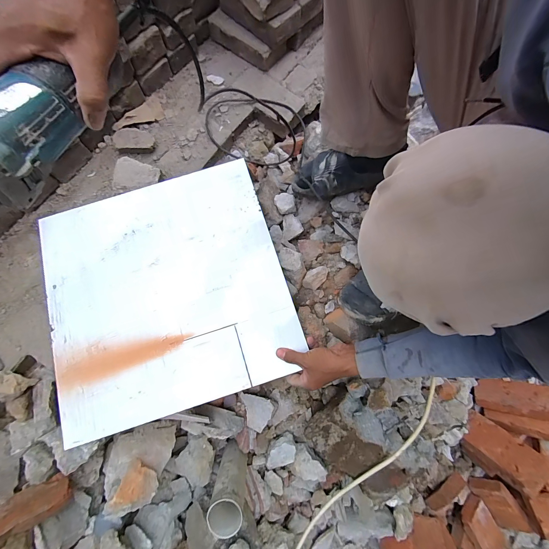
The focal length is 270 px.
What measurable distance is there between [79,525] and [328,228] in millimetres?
821

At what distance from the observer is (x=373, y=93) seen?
1.566ft

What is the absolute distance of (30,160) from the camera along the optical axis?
0.750 ft

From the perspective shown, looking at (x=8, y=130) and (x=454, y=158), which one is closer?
(x=454, y=158)

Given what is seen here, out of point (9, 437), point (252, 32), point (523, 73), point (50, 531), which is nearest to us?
point (523, 73)

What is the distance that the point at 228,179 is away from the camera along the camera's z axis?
64.6 centimetres

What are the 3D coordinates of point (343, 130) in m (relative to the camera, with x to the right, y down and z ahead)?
(0.137, -0.286, 0.540)

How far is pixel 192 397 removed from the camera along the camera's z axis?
530 millimetres

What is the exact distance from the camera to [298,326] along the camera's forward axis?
55.6 centimetres

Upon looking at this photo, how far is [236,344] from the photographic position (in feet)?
1.82

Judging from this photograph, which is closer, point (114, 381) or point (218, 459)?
point (114, 381)

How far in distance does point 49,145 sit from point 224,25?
830 mm

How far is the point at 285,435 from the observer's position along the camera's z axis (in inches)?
26.49

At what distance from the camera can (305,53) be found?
855 mm

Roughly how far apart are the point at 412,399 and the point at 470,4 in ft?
2.38

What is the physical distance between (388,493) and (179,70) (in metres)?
1.27

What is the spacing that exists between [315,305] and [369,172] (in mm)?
322

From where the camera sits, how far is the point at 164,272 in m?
0.60

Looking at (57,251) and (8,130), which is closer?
(8,130)

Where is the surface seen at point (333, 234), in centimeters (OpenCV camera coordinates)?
(14.3, -9.7, 65.9)

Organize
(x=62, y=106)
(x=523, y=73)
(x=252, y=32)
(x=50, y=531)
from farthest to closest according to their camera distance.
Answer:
1. (x=252, y=32)
2. (x=50, y=531)
3. (x=62, y=106)
4. (x=523, y=73)

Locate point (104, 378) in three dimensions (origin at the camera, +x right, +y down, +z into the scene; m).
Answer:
(-0.344, 0.211, 0.551)

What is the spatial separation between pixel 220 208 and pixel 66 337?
42.9 centimetres
